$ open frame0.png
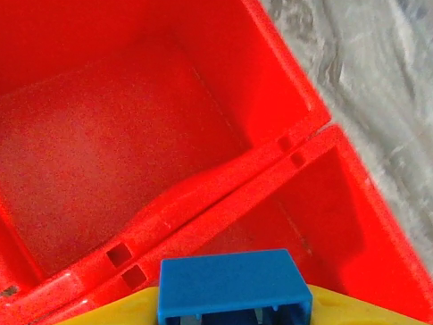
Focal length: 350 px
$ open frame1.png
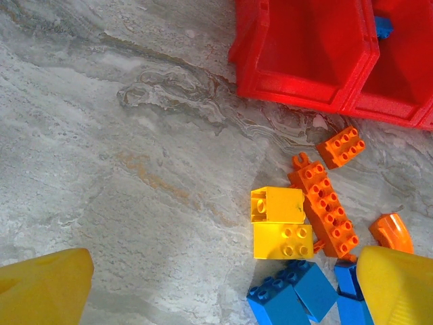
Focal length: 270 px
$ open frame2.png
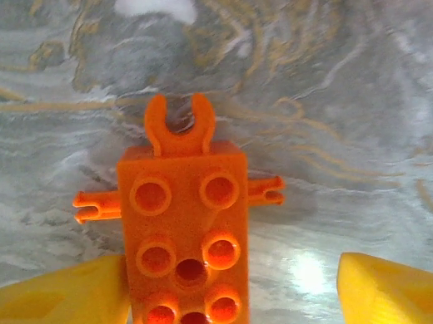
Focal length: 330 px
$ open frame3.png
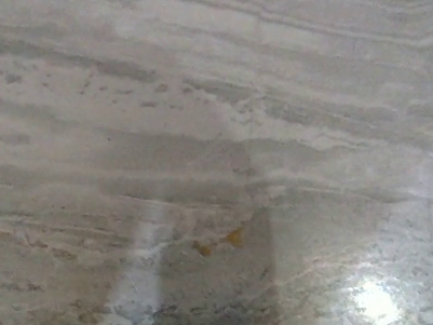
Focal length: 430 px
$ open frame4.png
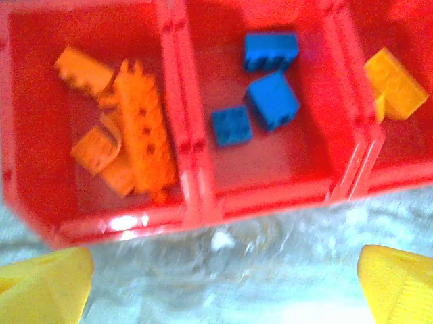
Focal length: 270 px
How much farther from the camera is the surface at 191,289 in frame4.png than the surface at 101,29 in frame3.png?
6.0 inches
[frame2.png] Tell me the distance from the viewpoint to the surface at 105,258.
approx. 3.5 inches
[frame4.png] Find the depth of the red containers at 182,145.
approx. 6.9 inches
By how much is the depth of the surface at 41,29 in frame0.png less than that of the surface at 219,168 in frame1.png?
3.6 inches
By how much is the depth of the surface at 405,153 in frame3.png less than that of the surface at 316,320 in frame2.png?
0.8 inches
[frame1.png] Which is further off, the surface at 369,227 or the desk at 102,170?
the surface at 369,227
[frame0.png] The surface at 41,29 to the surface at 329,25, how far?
approx. 9.2 inches
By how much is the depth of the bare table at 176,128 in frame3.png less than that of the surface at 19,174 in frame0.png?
3.9 inches
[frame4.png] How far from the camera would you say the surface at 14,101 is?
approx. 6.8 inches
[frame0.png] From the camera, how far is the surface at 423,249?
approx. 11.2 inches
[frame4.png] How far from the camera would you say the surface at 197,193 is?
approx. 7.3 inches
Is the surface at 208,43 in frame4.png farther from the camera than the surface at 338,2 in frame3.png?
yep
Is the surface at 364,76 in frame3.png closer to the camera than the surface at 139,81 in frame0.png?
yep
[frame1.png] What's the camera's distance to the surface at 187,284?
approx. 8.8 inches
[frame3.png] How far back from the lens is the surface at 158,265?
approx. 3.7 inches
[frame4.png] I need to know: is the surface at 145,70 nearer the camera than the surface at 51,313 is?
nope
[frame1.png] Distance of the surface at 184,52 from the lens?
approx. 10.8 inches
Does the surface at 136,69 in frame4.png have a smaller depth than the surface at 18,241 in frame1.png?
nope
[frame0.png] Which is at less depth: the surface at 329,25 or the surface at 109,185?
the surface at 109,185
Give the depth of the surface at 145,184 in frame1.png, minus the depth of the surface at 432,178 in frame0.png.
-3.0 inches
